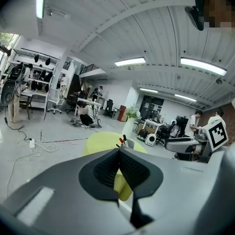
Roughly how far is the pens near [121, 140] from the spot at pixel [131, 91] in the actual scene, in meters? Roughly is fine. I get 4.38m.
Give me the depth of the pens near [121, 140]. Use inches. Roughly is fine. Somewhere near 17in.
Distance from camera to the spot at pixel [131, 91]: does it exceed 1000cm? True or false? false
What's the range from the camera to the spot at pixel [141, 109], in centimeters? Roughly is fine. Around 527cm.
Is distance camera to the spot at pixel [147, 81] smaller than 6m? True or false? true
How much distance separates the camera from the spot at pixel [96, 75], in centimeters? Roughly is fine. The spot at pixel [96, 75] sits about 458cm away.
